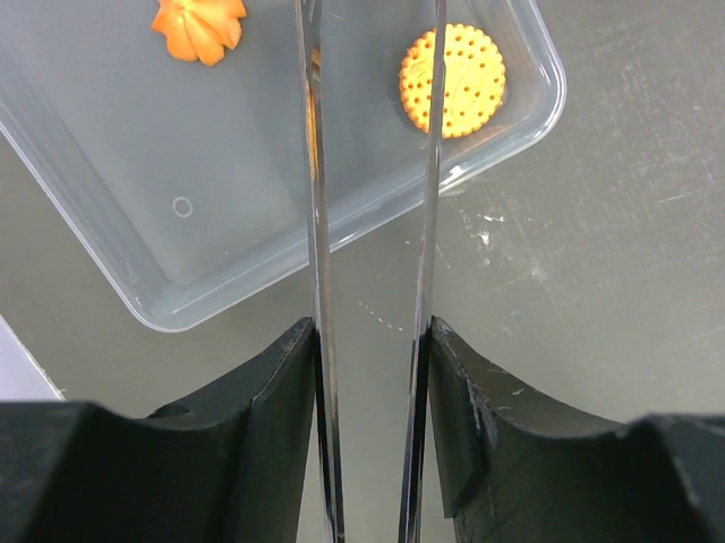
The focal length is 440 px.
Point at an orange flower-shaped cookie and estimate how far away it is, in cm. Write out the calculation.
Location: (199, 28)
Opposite edges: (158, 32), (241, 32)
Size in pixels = 241 - 158 = 83 px
Actual size ≈ 4.0 cm
Distance = focal length · actual size / size in pixels = 440 · 4.0 / 83 = 21.2 cm
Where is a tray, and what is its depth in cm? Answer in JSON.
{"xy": [170, 308], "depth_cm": 24.7}
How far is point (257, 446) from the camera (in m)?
0.07
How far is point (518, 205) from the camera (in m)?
0.22
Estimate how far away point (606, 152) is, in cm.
21.0
